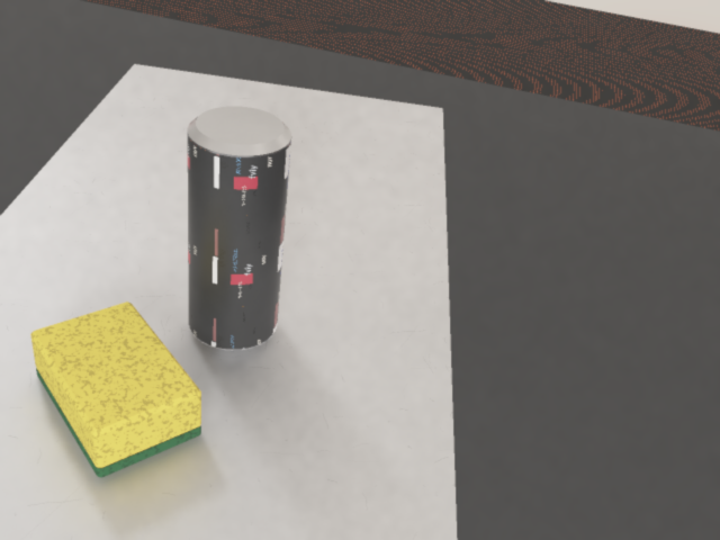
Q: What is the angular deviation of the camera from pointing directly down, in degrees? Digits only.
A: 55
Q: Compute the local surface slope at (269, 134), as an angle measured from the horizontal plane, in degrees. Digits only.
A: 1
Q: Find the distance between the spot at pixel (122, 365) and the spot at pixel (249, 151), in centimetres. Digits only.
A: 12
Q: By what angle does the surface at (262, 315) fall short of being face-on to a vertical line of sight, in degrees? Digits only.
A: 90
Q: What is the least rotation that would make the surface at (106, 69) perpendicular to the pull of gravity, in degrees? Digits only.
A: 0
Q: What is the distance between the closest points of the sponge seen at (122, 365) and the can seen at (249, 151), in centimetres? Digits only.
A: 3
